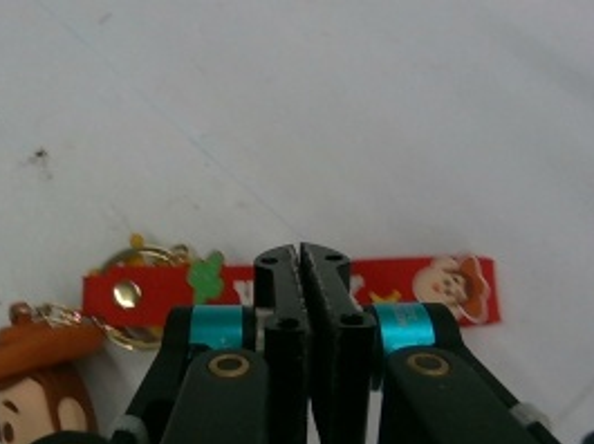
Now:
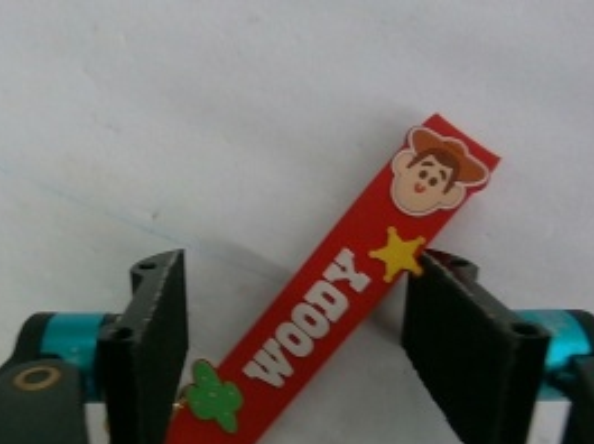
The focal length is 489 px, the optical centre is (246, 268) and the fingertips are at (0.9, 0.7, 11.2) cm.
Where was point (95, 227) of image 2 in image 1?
[160, 129]
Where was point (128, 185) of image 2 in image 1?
[195, 109]
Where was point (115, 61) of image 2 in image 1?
[222, 29]
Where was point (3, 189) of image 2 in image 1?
[110, 83]
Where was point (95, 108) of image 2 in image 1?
[195, 54]
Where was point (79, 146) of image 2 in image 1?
[174, 74]
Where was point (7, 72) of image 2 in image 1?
[148, 12]
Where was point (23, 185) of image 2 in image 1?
[125, 85]
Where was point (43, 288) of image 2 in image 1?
[107, 155]
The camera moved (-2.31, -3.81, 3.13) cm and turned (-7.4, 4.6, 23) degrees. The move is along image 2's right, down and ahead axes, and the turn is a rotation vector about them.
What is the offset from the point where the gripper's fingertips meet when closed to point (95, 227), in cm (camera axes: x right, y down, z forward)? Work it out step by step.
Same point in image 1: (160, 129)
Lens distortion: small
Without the rotation = (160, 129) rotated by (7.4, -4.6, -23) degrees = (51, 112)
Disparity in y = 112 − 227 = -115 px
Pixels from centre = 112 − 268 = -156 px
Depth = (focal length × move down − pixels from centre × move ahead) / disparity = (489 × (-3.81) − (-156) × 3.13) / (-115) = (-1863.09 − (-488.28)) / (-115) = -1374.81 / (-115) = 12.0 cm
Right of the camera = (x − centre x) × depth / focal length = (95 − 246) × 12.0 / 489 = -3.7 cm
Down from the camera = (y − centre y) × depth / focal length = (227 − 268) × 12.0 / 489 = -1.0 cm
From the fingertips = (right, down, depth) − fingertips = (-3.7, -1.0, 12.0) − (0.9, 0.7, 11.2) = (-4.6, -1.7, 0.8) cm
Between the fingers? maybe
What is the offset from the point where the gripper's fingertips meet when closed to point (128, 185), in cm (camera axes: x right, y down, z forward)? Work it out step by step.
Same point in image 1: (195, 109)
Lens distortion: small
Without the rotation = (195, 109) rotated by (7.4, -4.6, -23) degrees = (77, 78)
Disparity in y = 78 − 185 = -107 px
Pixels from centre = 78 − 268 = -190 px
Depth = (focal length × move down − pixels from centre × move ahead) / disparity = (489 × (-3.81) − (-190) × 3.13) / (-107) = (-1863.09 − (-594.7)) / (-107) = -1268.39 / (-107) = 11.9 cm
Right of the camera = (x − centre x) × depth / focal length = (128 − 246) × 11.9 / 489 = -2.9 cm
Down from the camera = (y − centre y) × depth / focal length = (185 − 268) × 11.9 / 489 = -2.0 cm
From the fingertips = (right, down, depth) − fingertips = (-2.9, -2.0, 11.9) − (0.9, 0.7, 11.2) = (-3.8, -2.7, 0.7) cm
Between the fingers? no
